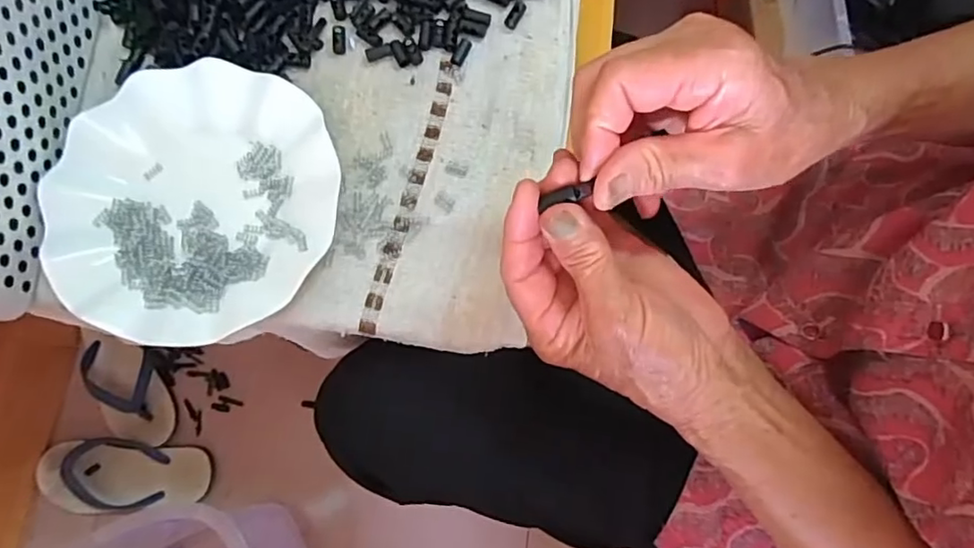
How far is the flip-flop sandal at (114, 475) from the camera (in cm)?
82.7
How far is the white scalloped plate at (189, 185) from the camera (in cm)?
38.4
